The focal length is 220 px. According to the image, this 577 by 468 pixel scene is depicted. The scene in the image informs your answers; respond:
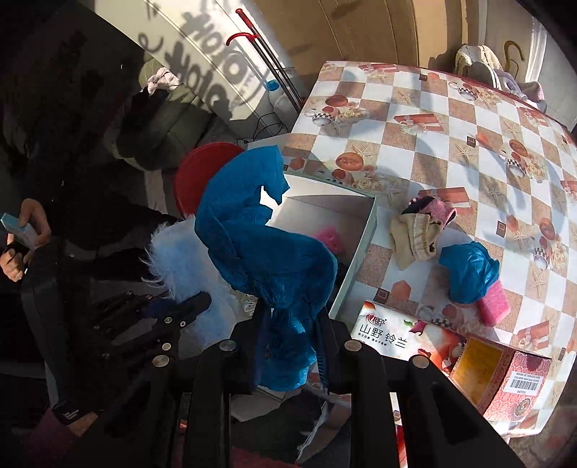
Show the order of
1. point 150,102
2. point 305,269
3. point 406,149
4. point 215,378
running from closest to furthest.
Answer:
1. point 215,378
2. point 305,269
3. point 406,149
4. point 150,102

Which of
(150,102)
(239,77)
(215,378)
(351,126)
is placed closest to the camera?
(215,378)

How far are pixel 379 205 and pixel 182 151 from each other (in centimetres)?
124.2

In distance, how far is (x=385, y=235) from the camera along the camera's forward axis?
32.6 centimetres

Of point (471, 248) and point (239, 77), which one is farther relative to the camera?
point (239, 77)

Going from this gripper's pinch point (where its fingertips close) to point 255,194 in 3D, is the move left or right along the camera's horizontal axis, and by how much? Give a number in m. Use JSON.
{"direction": "left", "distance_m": 0.021}

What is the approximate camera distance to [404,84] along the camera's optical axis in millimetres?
357

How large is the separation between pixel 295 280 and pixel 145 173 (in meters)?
2.30

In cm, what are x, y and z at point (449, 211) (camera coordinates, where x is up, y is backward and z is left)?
(5.0, -25.7, -22.6)

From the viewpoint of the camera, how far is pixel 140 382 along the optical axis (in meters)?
0.05

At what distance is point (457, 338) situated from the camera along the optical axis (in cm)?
20.0

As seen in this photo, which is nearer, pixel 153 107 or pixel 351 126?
pixel 351 126

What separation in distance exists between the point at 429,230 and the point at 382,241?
8.3 cm

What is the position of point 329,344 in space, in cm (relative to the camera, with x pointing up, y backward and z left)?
(-3.9, -8.0, -1.5)

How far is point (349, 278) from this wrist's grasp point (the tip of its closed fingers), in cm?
15.2

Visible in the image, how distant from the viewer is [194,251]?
16.7 centimetres

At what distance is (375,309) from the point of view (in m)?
0.25

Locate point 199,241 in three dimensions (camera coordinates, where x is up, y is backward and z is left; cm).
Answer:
(0.3, -17.0, 7.4)

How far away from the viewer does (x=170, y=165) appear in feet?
4.34

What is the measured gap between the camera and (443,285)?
0.27 metres

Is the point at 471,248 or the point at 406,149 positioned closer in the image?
the point at 471,248

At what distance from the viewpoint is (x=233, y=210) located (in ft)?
0.37

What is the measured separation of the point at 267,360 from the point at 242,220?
0.248 ft

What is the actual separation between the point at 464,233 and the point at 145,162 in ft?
6.05

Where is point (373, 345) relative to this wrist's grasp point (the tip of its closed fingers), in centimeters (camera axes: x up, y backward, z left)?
(-8.5, -11.0, -10.0)

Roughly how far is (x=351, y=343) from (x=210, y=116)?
5.445ft

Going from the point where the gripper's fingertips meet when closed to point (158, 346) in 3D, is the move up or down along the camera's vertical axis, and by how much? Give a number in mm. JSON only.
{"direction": "down", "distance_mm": 36}
